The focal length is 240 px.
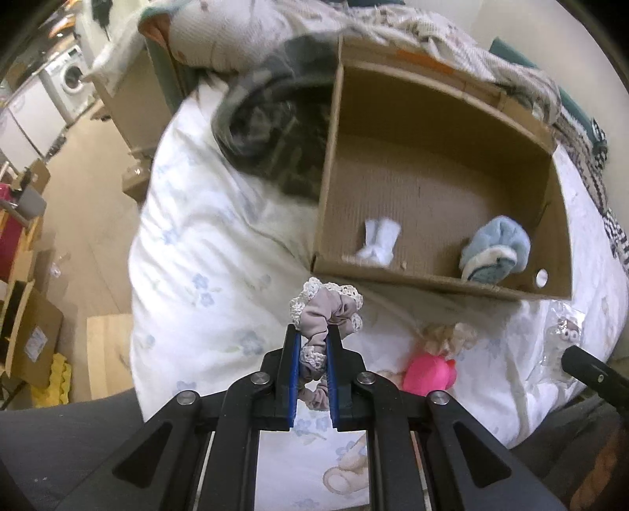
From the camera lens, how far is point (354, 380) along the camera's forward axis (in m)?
0.076

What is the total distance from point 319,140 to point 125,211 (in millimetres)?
954

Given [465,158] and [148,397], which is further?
[465,158]

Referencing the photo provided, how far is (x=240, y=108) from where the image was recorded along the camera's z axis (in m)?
0.231

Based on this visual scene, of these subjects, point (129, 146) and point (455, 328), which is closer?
point (455, 328)

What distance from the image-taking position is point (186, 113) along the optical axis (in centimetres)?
31.6

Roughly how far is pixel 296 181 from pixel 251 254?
94 millimetres

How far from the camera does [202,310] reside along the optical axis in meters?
0.205

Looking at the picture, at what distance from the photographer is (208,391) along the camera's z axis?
179mm

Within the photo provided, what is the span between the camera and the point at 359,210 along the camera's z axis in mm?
247

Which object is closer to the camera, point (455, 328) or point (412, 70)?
point (455, 328)

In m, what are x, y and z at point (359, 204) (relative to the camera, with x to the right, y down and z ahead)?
(0.050, -0.067, 0.248)

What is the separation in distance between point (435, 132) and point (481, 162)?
0.088 m

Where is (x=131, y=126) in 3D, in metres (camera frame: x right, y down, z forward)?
(-0.657, -0.513, 0.586)

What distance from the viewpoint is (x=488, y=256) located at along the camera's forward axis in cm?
18.7

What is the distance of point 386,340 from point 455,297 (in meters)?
0.090

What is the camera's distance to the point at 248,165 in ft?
0.843

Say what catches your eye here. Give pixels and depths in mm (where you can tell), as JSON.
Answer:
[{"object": "mauve lace-trimmed scrunchie", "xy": [325, 313]}, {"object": "cardboard box", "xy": [417, 279], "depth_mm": 152}, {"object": "floral duvet", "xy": [205, 252], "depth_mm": 225}]
